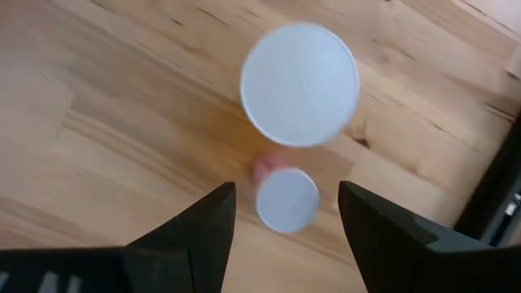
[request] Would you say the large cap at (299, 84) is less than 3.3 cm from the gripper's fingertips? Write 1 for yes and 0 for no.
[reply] 0
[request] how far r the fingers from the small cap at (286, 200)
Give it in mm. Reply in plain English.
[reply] The distance from the fingertips to the small cap at (286, 200) is 6 mm.
